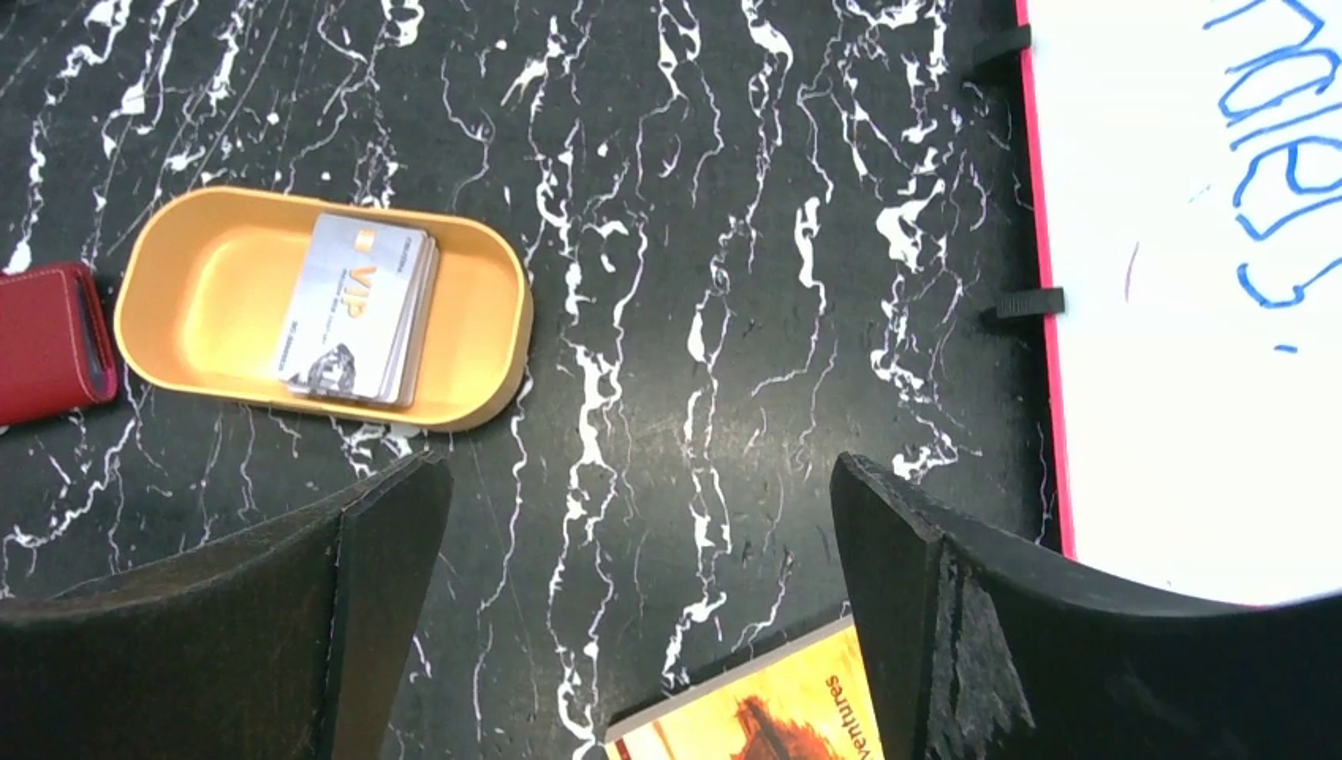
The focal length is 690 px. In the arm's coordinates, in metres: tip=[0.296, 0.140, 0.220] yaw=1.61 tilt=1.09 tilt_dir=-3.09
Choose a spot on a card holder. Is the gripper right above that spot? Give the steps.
Card holder: pixel (57, 364)
Spot straight below the gripper: (657, 510)
Gap right in the image ≈ -0.294 m
Gap up in the image ≈ 0.071 m
Image right, in the arm's axes = (cos(yaw), sin(yaw)) = (cos(1.61), sin(1.61)) = (-0.039, 0.999)
Image up, in the arm's axes = (-sin(yaw), cos(yaw)) = (-0.999, -0.039)
Move = gap right × image right + gap up × image up = -0.294 × (-0.039, 0.999) + 0.071 × (-0.999, -0.039) = (-0.059, -0.296) m
New position = tip + move = (0.296, 0.140) + (-0.059, -0.296) = (0.237, -0.156) m
Length of the move = √((-0.059)² + (-0.296)²) = 0.302 m
Lined up (within 0.02 m)? 0.302 ≥ 0.02, so no
